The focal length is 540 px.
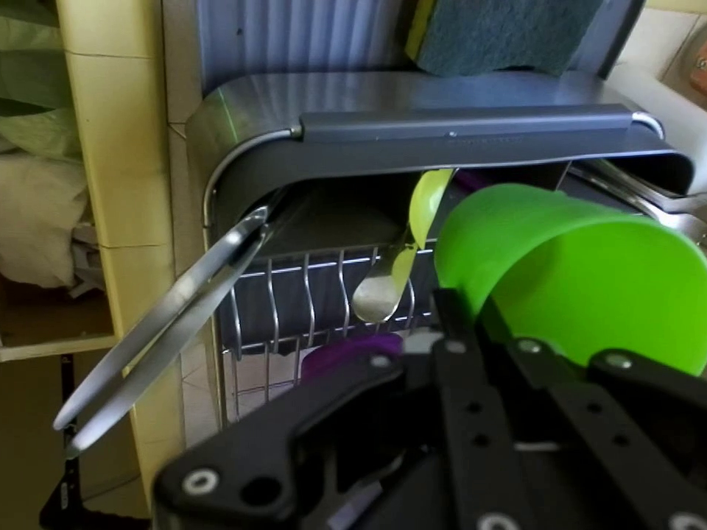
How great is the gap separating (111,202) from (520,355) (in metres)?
0.358

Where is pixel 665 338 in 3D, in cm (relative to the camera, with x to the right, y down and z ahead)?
(10.0, 2.4, 17.3)

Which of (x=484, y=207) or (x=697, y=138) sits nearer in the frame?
(x=484, y=207)

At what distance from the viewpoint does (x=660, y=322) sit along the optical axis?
174 millimetres

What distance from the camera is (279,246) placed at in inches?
11.33

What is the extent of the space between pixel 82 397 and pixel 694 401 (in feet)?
0.655

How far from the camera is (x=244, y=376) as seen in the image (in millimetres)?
535

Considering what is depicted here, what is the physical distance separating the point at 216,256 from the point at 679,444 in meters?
0.199

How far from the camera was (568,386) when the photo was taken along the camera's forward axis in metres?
0.104

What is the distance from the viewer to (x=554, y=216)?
15.6 cm

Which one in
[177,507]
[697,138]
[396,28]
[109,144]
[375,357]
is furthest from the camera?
[697,138]

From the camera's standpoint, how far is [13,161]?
494 mm

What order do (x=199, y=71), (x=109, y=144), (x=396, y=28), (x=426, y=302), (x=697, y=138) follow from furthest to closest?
(x=426, y=302)
(x=697, y=138)
(x=109, y=144)
(x=396, y=28)
(x=199, y=71)

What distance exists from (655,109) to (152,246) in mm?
413

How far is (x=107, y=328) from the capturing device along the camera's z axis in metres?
0.672

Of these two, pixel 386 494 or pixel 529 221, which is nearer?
pixel 386 494

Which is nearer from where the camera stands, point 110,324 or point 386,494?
point 386,494

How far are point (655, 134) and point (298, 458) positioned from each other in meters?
0.348

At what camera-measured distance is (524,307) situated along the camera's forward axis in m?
0.222

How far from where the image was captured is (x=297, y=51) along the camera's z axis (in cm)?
32.5

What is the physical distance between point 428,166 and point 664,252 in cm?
12.8

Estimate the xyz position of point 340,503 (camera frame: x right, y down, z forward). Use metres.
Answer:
(-0.003, 0.049, 0.111)

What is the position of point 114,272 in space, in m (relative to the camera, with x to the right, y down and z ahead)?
(-0.196, 0.006, 0.446)
